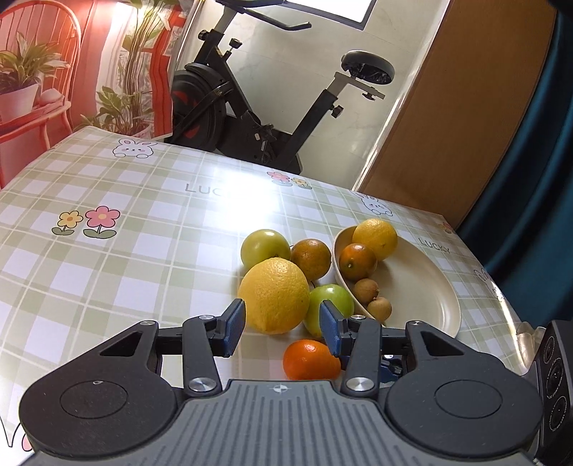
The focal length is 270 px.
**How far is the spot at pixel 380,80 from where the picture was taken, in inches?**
It's about 31 in away.

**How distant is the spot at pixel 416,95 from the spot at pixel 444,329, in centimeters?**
About 55 cm, straight-line.

